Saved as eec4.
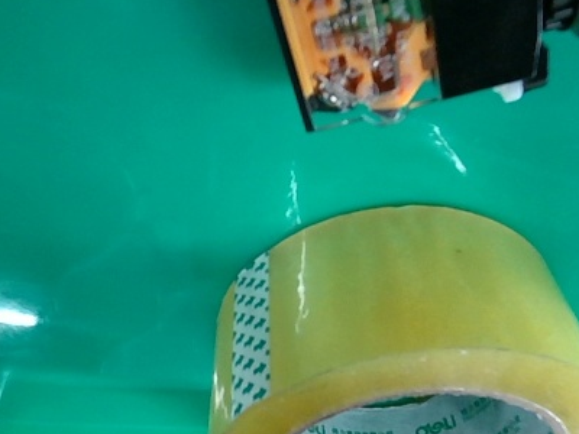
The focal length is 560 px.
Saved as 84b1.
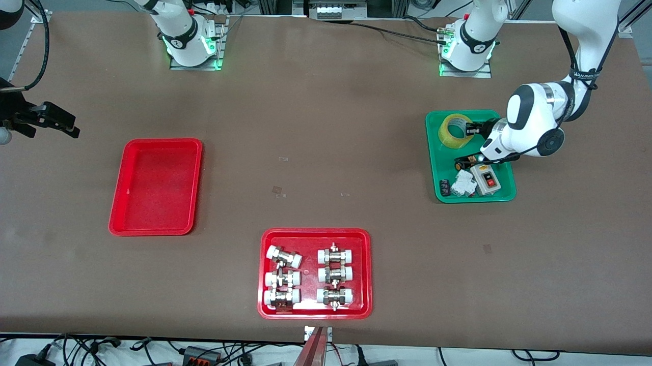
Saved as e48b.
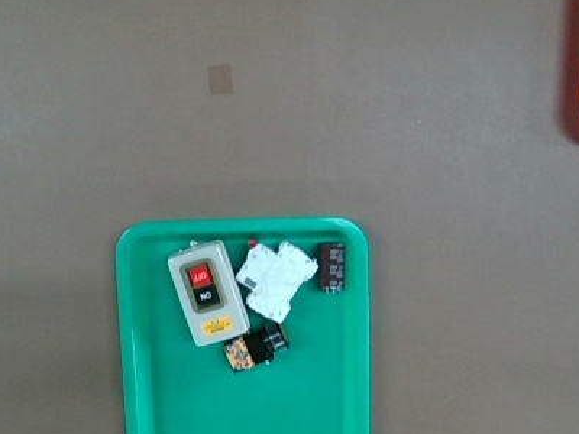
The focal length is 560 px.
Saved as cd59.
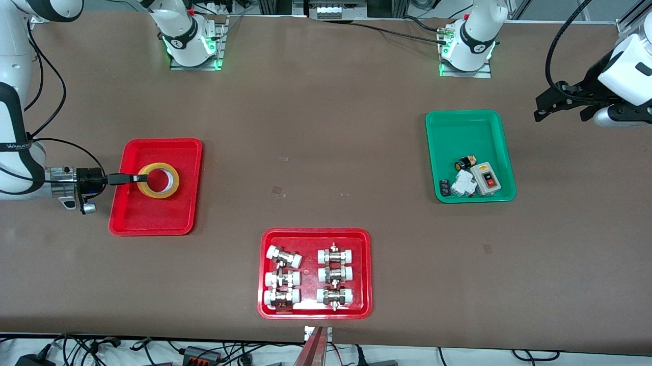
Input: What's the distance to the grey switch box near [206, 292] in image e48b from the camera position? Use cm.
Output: 56.0cm
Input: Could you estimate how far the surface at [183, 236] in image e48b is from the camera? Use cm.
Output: 58.9cm
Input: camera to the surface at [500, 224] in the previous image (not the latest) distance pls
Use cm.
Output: 61.9cm
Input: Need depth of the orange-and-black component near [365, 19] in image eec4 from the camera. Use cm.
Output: 9.3cm
